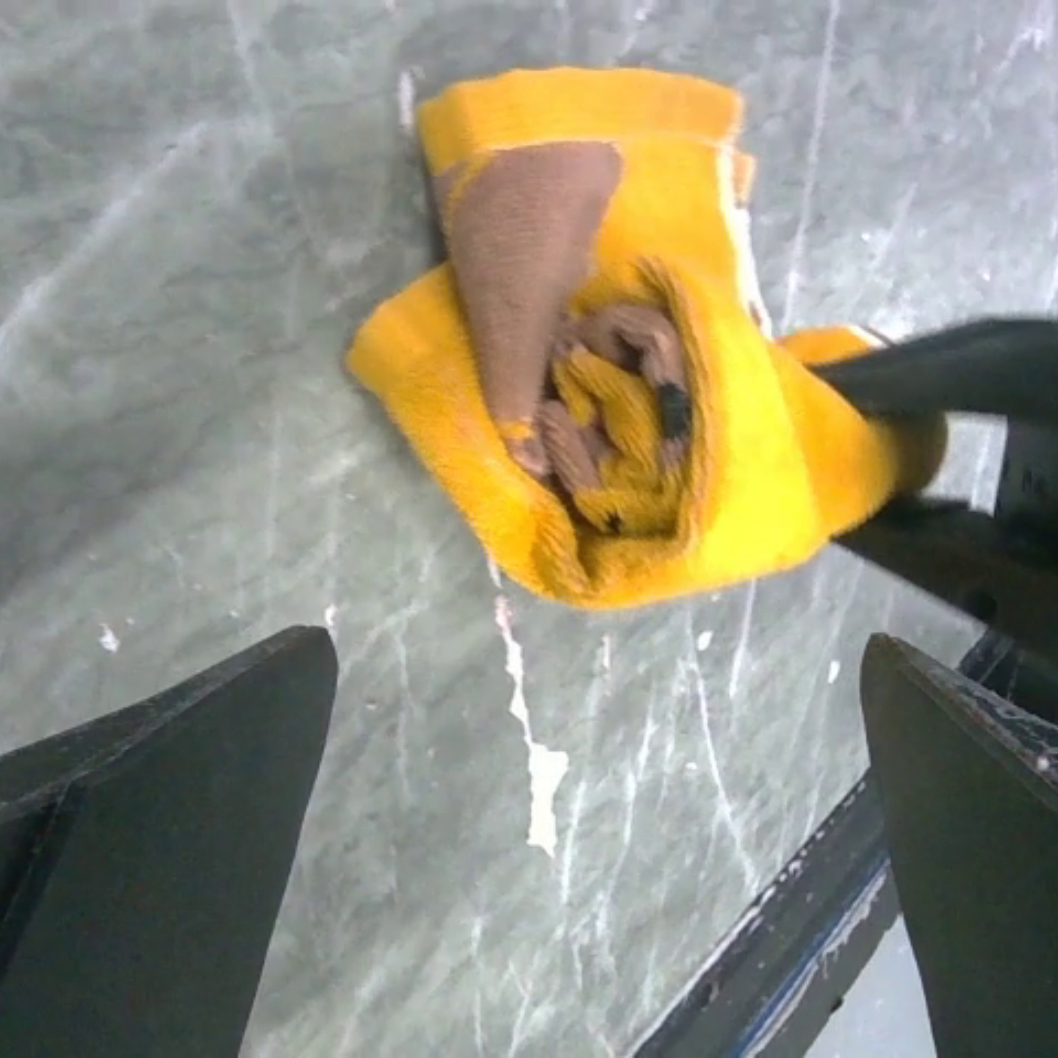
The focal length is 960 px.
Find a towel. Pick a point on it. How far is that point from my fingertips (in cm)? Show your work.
Where the fingertips would meet: pixel (595, 647), depth ≈ 14.9 cm
Towel: pixel (653, 463), depth ≈ 18.5 cm
Ahead = object depth - fingertip depth = 18.5 - 14.9 = 3.6 cm
Right of the fingertips ≈ 1.0 cm
Down from the fingertips ≈ -3.1 cm
Total distance = √(ahead² + right² + down²) = √(3.6² + 1.0² + (-3.1)²) = 4.9 cm
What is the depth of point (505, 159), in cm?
19.4
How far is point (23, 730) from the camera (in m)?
0.167
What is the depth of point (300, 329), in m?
0.195
